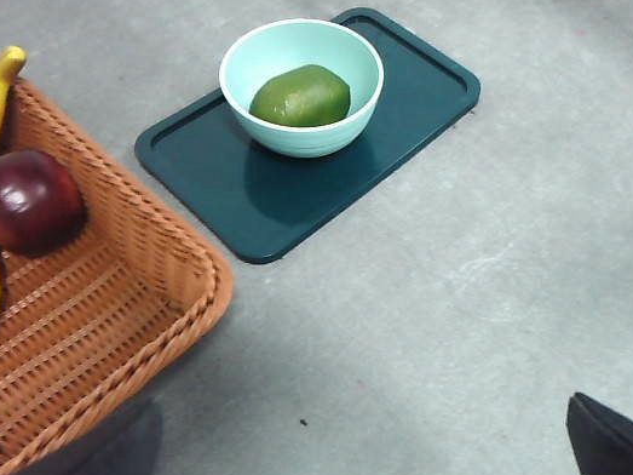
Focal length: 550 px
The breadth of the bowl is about 11.9 centimetres.
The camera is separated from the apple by 34.3 centimetres.
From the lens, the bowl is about 44.1 centimetres away.
